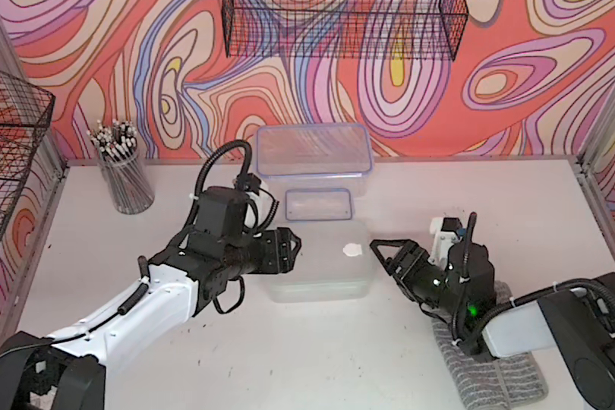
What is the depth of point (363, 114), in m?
1.181
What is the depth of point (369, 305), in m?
1.000
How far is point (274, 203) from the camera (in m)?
0.769
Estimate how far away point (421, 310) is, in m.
0.868
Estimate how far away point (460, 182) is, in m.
1.189
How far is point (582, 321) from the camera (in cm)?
55.3
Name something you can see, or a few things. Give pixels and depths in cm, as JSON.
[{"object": "large clear box blue lid", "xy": [286, 156], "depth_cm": 124.9}, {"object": "mesh pen cup", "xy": [131, 190], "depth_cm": 109.3}]
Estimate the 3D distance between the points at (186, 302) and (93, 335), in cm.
13.1
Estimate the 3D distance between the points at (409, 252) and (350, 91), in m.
0.407
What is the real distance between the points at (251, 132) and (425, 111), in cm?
37.0
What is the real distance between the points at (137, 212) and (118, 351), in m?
0.657
